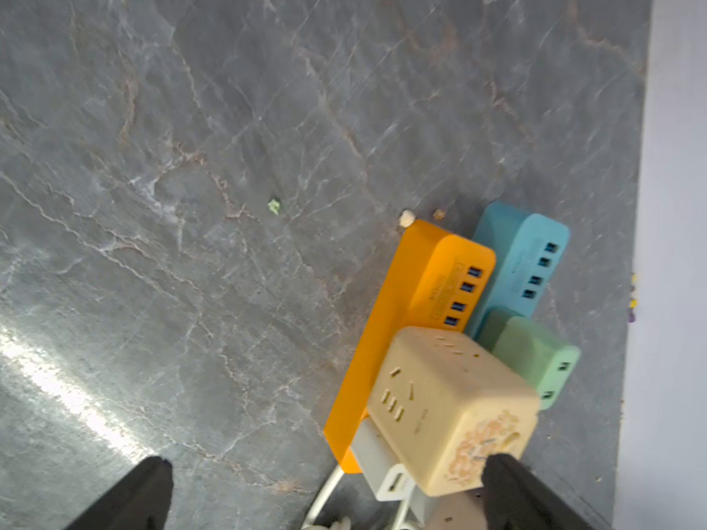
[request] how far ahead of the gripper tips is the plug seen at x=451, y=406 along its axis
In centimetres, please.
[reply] About 4.7 centimeters, forward only.
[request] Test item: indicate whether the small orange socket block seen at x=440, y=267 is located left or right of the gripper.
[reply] Pretty sure it's right.
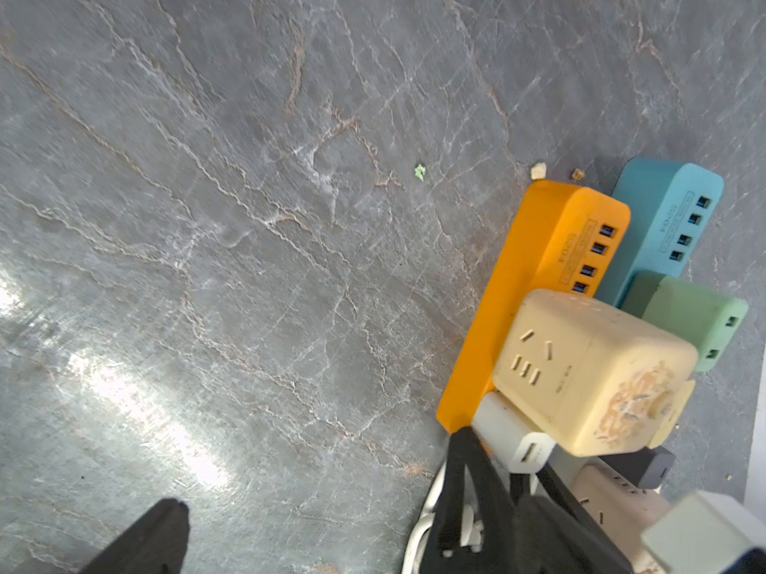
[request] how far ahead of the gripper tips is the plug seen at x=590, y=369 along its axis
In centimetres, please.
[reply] About 6.9 centimeters, forward only.
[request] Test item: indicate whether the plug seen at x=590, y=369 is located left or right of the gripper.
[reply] Pretty sure it's right.
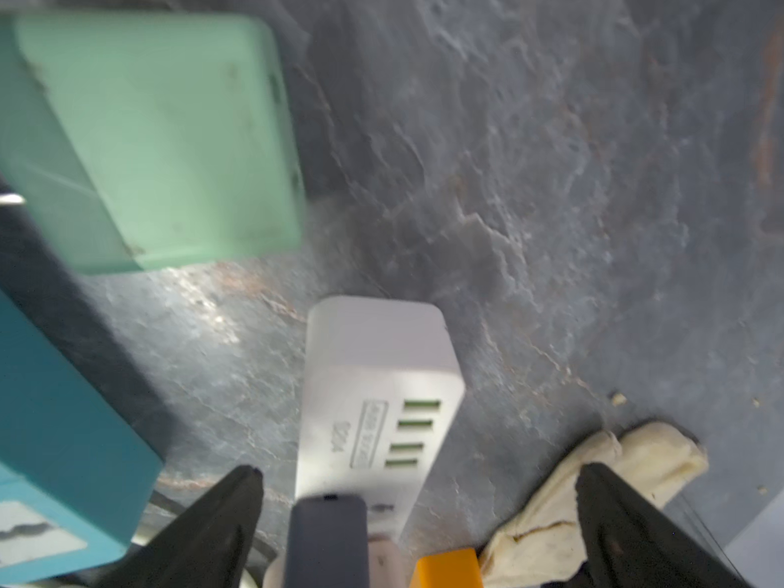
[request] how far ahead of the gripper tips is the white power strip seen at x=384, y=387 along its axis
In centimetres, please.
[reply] About 1.0 centimeters, forward only.
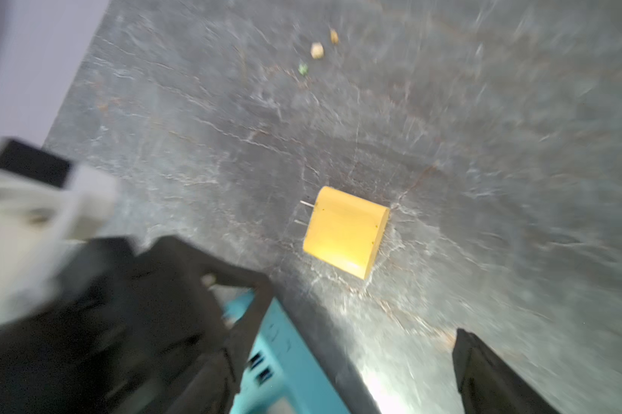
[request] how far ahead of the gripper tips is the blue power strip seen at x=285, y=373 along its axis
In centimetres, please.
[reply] About 2.3 centimeters, forward only.
